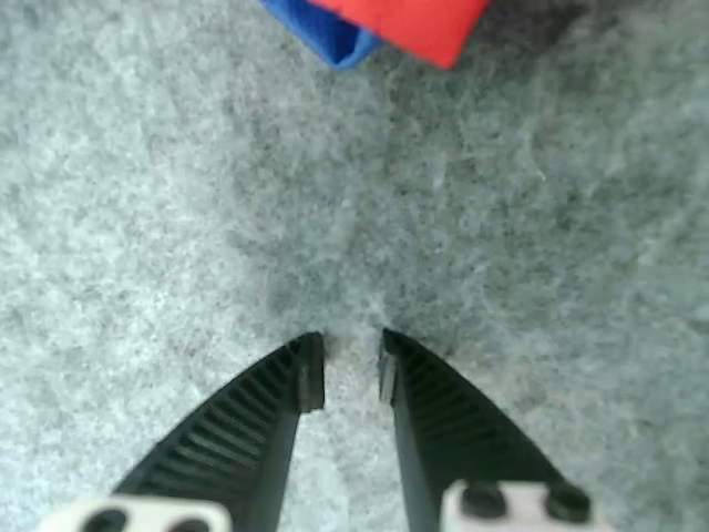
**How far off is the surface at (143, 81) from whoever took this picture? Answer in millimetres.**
Around 126 mm.

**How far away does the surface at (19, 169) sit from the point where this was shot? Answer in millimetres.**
Around 136 mm.

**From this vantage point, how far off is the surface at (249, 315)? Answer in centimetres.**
Around 15 cm.

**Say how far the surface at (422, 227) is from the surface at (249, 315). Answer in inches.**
Around 2 in.

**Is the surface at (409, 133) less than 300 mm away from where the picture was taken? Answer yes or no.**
Yes.

